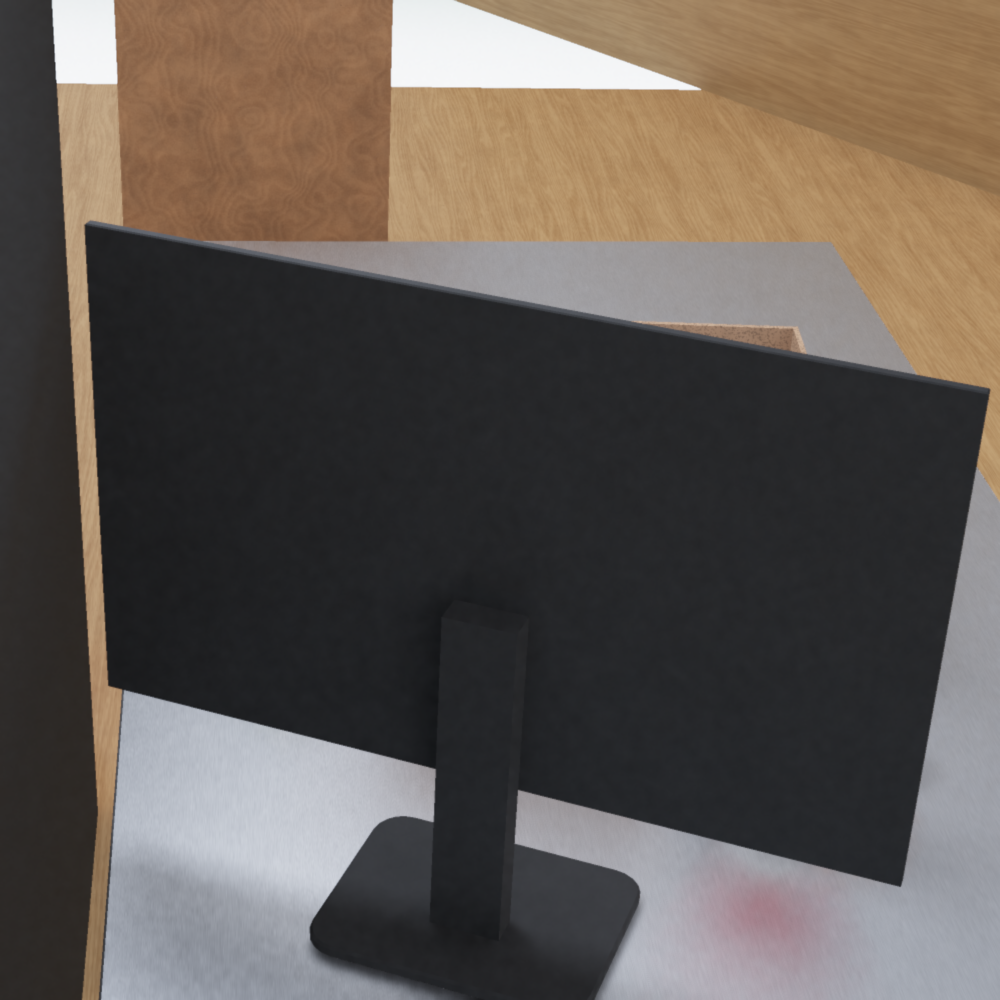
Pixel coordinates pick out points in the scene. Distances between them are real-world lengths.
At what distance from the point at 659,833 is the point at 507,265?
3.835ft

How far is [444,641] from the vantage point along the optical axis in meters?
1.457

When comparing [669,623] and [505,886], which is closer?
[669,623]

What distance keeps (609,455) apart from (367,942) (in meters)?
0.433

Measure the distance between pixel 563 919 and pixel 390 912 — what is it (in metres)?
0.130

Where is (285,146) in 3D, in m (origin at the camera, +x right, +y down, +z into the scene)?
(-0.323, -0.533, 3.181)

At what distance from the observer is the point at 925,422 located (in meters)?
1.291

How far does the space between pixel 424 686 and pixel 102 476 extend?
0.913ft

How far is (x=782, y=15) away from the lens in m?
6.047

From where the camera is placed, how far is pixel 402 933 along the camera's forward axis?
156.7 cm

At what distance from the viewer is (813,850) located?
1463 mm

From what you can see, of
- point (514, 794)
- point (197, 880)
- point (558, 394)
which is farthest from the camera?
point (197, 880)

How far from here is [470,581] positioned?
4.787 feet

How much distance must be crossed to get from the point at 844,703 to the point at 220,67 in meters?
1.983

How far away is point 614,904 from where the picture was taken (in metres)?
1.607

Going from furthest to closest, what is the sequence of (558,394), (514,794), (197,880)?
(197,880) → (514,794) → (558,394)

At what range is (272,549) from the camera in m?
1.505

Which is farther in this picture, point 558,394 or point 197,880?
point 197,880

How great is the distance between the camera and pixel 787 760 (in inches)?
56.57

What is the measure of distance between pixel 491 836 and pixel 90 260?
496mm

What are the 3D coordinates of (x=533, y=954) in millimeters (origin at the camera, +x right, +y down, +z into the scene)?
(25, 335, 1553)

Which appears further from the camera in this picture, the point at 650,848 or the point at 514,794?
the point at 650,848

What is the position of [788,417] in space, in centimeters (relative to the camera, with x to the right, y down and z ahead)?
(18.1, -5.2, 132.0)
